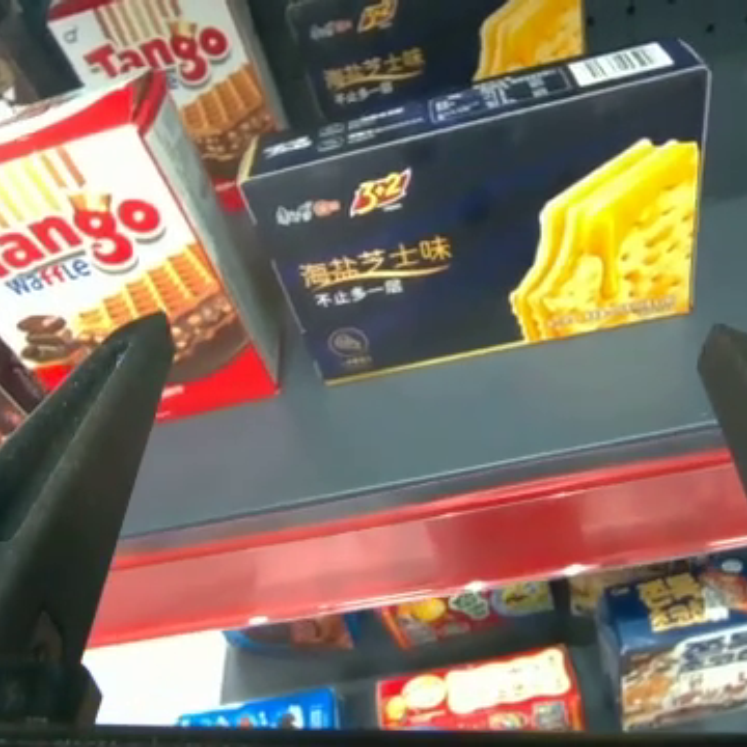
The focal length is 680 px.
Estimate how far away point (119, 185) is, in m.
0.22
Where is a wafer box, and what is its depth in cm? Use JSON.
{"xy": [61, 214], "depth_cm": 22.7}
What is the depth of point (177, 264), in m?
0.24
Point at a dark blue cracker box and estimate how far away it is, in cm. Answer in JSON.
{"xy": [687, 621], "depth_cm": 44.9}
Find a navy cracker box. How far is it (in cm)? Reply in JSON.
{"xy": [476, 214], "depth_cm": 24.9}
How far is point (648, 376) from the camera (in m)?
0.27
